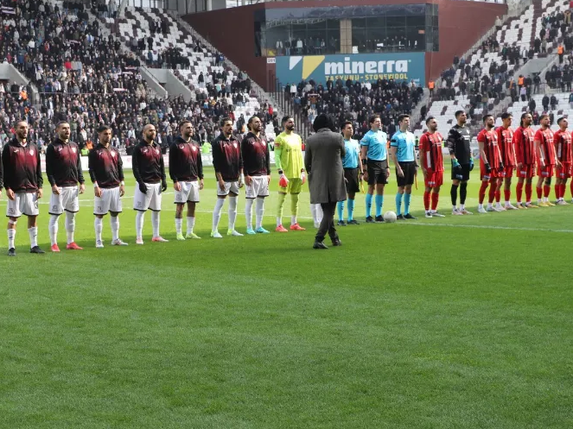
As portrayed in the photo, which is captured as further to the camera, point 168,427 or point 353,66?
point 353,66

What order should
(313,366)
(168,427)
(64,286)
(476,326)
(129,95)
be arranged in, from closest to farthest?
(168,427) → (313,366) → (476,326) → (64,286) → (129,95)

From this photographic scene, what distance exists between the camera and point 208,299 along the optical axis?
30.8 feet

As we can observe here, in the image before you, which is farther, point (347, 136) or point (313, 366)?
point (347, 136)

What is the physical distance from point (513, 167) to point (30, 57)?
4045 cm

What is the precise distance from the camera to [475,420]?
17.6 ft

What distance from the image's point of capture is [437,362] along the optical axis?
669cm

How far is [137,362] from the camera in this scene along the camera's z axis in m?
6.91

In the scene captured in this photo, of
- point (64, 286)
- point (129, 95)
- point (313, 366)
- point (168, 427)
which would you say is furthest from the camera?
point (129, 95)

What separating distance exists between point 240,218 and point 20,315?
34.0ft

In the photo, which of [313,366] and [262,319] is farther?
[262,319]

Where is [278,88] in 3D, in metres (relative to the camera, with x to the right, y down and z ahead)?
(-0.50, -8.16, 62.73)

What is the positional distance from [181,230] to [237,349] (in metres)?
8.30

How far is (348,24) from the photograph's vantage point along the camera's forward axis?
6265cm

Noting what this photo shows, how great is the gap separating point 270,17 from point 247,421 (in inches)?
2328

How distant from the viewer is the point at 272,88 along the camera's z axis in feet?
207

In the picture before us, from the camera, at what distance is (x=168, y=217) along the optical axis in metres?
19.7

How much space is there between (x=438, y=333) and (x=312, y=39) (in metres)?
56.4

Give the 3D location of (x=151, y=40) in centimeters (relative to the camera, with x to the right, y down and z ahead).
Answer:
(-875, -1133, 6285)

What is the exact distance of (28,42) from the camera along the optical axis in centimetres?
5602

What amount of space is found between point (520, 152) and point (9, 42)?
1642 inches

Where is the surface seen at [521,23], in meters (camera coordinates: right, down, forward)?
(15.53, -12.62, 64.02)

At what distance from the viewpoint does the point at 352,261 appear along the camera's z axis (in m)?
11.9
